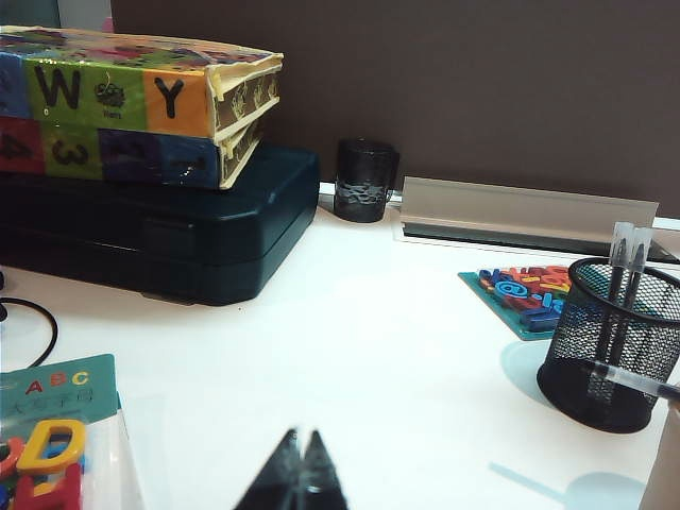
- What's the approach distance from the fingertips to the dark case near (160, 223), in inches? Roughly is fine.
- About 12 in.
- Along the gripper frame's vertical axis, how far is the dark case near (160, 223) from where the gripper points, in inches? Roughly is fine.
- Move 4 in down.
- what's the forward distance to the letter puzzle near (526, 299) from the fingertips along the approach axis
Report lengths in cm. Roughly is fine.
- The letter puzzle near (526, 299) is 34 cm ahead.
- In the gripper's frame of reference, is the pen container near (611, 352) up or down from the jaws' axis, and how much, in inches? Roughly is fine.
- Move the gripper 5 in down.
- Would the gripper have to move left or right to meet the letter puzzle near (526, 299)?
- The answer is right.
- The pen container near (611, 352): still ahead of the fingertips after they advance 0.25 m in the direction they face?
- no
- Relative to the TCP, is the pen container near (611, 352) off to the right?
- yes
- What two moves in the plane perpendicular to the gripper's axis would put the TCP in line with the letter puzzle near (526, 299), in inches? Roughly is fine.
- Move 7 in right and 8 in down.
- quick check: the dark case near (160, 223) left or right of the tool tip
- Left, that's it.
